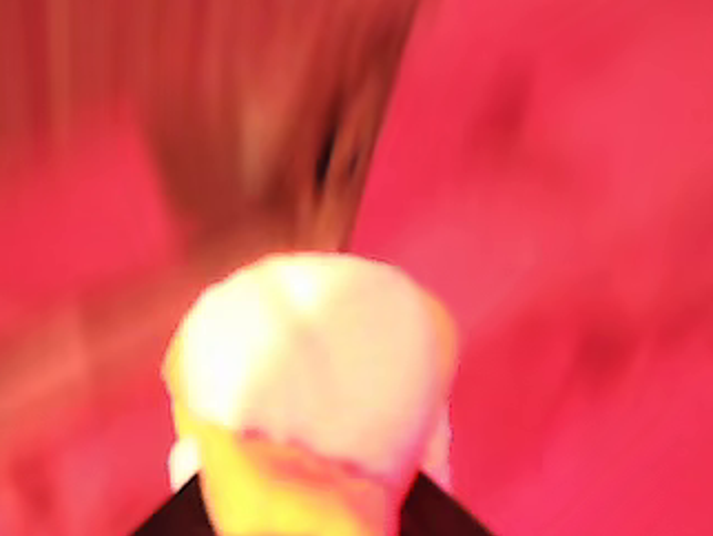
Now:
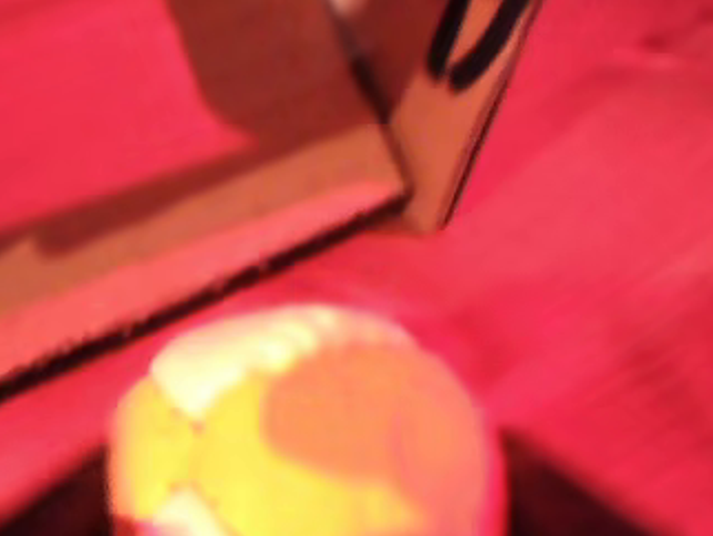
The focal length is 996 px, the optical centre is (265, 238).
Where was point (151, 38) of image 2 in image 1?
[133, 203]
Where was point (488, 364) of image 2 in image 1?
hidden
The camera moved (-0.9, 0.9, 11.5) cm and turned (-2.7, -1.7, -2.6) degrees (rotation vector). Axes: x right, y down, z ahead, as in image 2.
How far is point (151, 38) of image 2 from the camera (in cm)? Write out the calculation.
In image 1: (133, 203)
Lens distortion: small
With the camera's turn undone = (133, 203) rotated by (2.7, 1.7, 2.6) degrees = (165, 151)
Shift in y = 151 - 38 = 113 px
Pixels from centre = 151 - 238 = -87 px
Depth = (focal length * move down - pixels from centre * move ahead) / shift = (996 * 0.9 - (-87) * 11.5) / 113 = (896.4 - (-1000.5)) / 113 = 1896.9 / 113 = 16.8 cm
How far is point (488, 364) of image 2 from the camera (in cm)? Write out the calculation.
In image 1: hidden, so can't triangulate
Depth: about 17.5 cm
